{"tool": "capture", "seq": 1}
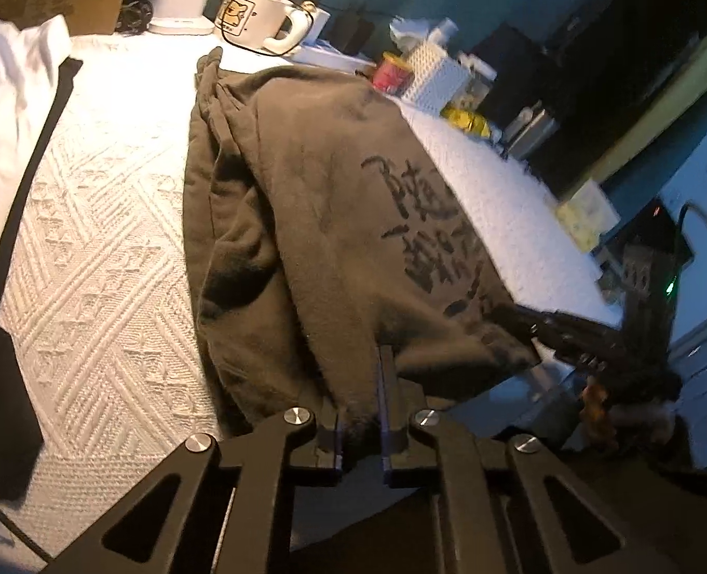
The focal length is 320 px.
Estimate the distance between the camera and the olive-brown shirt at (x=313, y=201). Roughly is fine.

7 in

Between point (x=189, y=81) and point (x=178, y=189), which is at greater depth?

point (x=189, y=81)

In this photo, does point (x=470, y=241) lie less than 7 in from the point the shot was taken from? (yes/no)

no

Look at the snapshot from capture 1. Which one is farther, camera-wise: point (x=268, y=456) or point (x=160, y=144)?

point (x=160, y=144)

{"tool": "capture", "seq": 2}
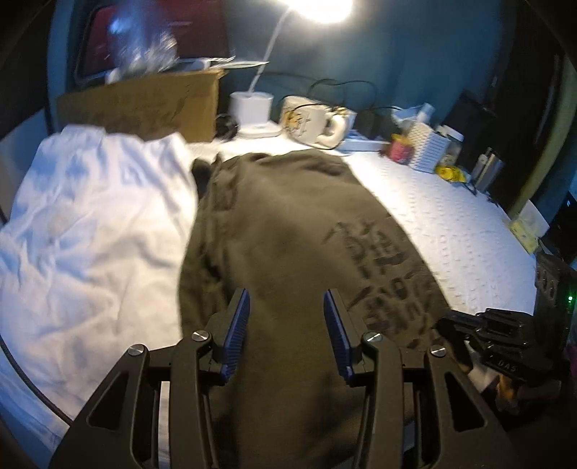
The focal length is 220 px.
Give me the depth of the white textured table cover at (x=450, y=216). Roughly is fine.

14 in

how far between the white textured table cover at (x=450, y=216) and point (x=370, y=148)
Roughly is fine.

10 in

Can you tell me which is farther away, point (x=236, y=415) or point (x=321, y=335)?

point (x=321, y=335)

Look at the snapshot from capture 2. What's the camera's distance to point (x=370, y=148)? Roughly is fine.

19 in

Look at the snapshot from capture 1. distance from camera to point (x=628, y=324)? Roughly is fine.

7 in

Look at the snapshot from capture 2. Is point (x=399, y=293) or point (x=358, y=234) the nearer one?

point (x=399, y=293)

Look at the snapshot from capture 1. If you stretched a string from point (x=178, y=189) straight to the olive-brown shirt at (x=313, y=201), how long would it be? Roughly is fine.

3 in

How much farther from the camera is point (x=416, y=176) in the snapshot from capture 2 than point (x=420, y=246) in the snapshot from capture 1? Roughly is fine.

9 in

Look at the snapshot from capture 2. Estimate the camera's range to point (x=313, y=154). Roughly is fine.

12 in

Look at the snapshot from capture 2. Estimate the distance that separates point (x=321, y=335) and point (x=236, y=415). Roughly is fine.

3 in

